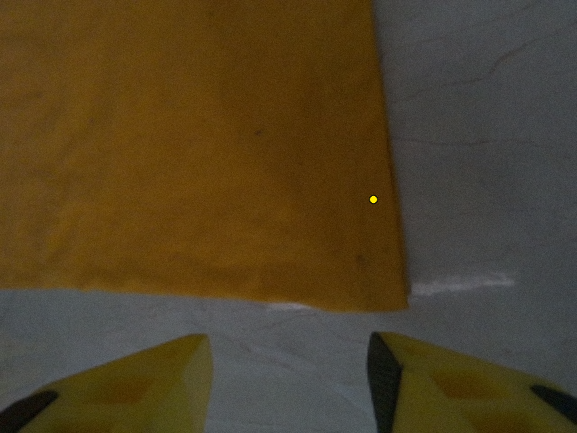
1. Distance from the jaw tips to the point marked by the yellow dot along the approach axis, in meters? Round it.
0.06
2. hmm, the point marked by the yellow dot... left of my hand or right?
right
